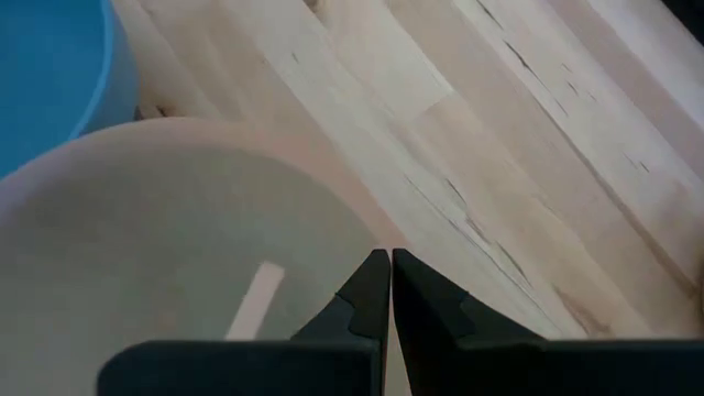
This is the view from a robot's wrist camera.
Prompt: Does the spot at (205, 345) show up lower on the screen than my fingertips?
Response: Yes.

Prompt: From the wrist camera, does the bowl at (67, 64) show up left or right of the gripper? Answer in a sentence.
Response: To line up with the bowl at (67, 64), the gripper must shift left.

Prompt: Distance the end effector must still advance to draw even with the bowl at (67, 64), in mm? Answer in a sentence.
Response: Counting only the direction the gripper points, the bowl at (67, 64) is ahead of the jaw tips by 112 mm.

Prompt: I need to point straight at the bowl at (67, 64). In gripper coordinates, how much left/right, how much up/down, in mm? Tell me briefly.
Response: It's 167 mm left and 58 mm up.

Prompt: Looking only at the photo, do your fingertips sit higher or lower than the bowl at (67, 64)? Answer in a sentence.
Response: In the photo, the fingertips appear lower than the bowl at (67, 64).

